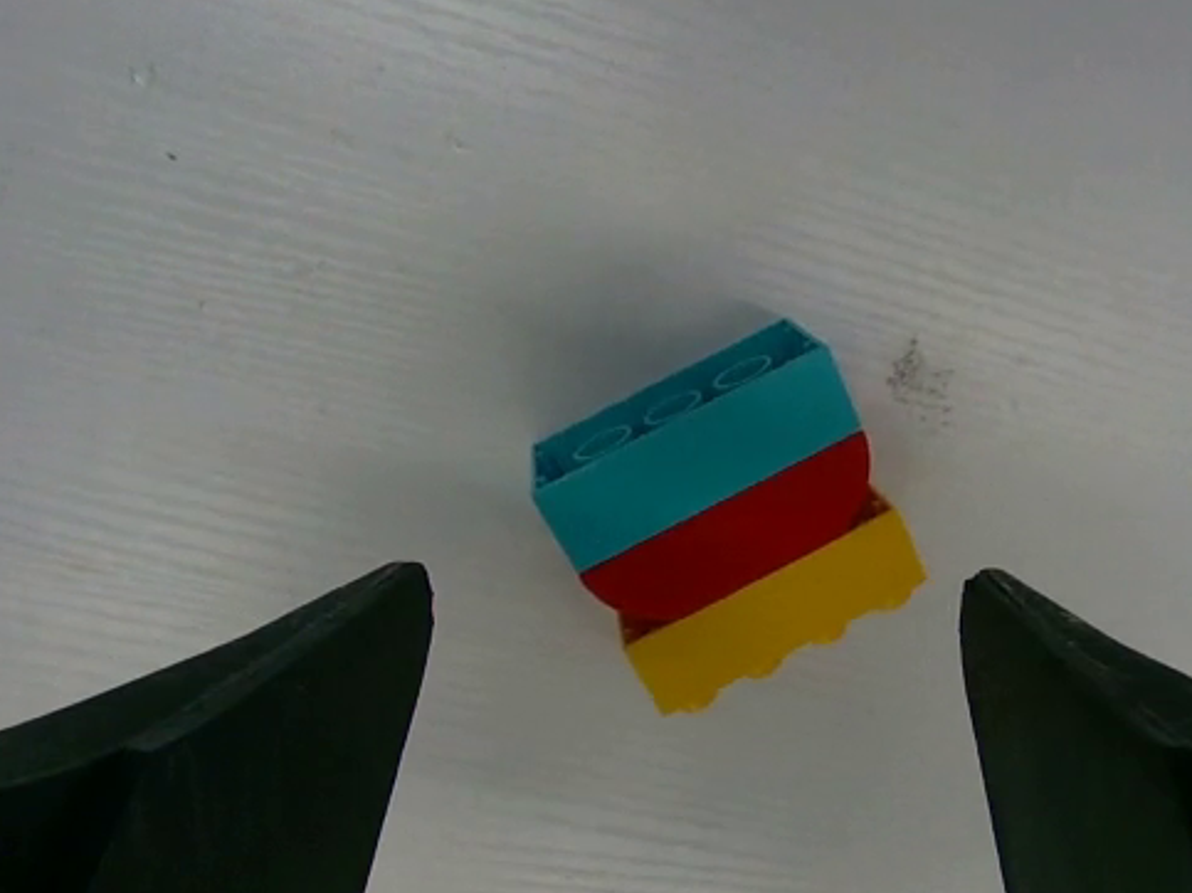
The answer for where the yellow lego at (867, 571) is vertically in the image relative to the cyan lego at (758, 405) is down.
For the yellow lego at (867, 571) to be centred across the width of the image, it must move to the left.
